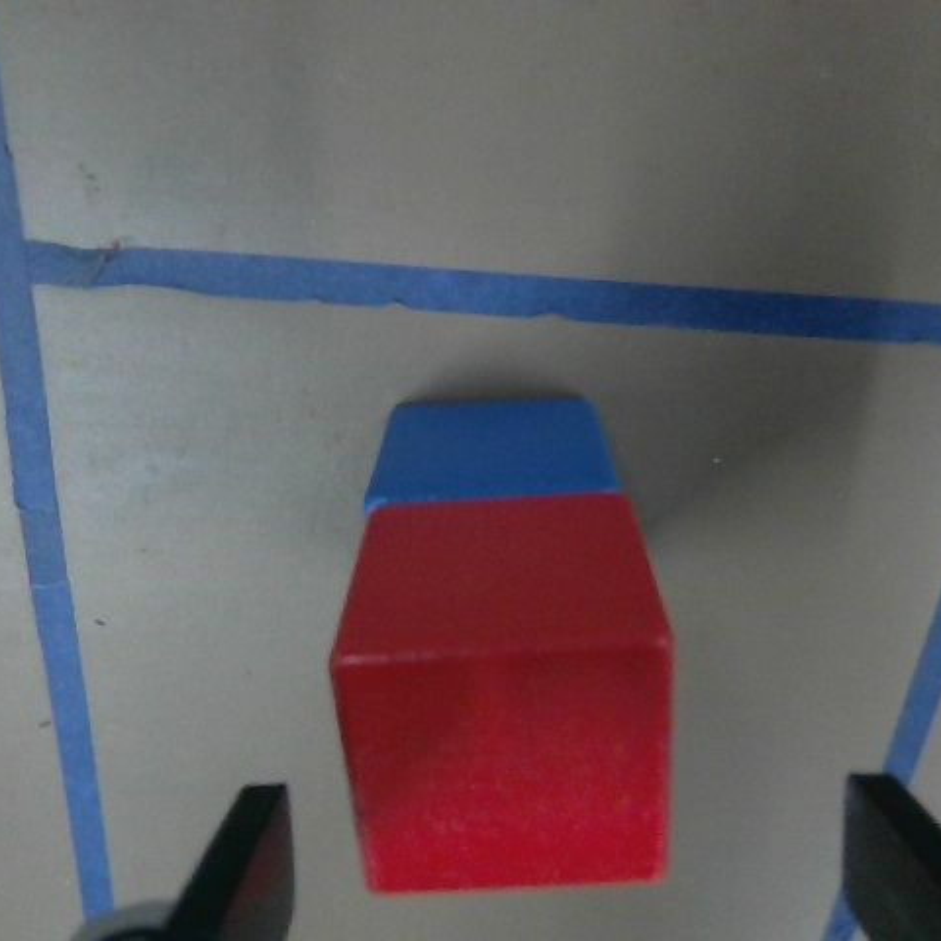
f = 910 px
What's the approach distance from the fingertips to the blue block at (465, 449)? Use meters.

0.039m

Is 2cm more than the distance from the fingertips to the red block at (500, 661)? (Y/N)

N

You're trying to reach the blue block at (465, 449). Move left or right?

Left

